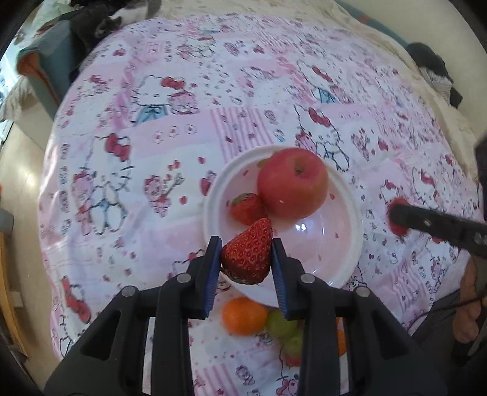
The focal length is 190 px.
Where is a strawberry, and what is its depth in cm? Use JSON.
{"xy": [248, 254], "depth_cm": 10.2}
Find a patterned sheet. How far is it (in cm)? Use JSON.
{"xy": [128, 171], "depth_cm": 20.0}
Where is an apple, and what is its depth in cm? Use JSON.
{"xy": [293, 183], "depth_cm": 17.7}
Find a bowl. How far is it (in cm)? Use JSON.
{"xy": [213, 189], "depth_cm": 20.4}
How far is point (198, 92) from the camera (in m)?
0.267
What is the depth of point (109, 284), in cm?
14.9
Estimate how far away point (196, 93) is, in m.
0.265
